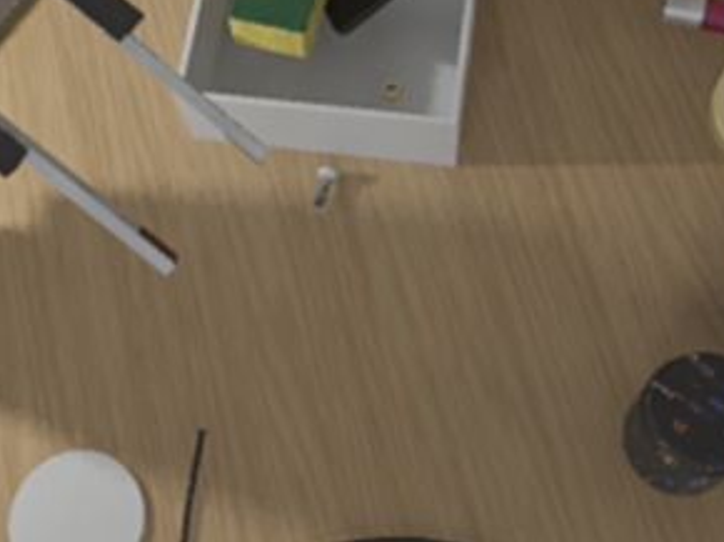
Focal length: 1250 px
The battery at (x=700, y=11) is how far from the camera, in cm? Digits only.
Answer:
91.8
I'd like the distance from the camera to the spot at pixel (x=263, y=108). (in cm) Digits only.
Answer:
86.8
I want to know how far the spot at pixel (x=8, y=76) is from the camera. (in cm) Digits only.
Answer:
96.6
